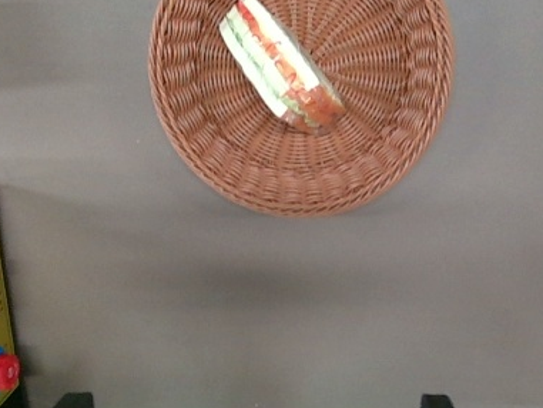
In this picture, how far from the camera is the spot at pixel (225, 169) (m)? 0.584 metres from the camera.
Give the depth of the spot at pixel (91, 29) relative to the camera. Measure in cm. The depth is 59.7 centimetres.
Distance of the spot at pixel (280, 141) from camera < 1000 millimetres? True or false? true
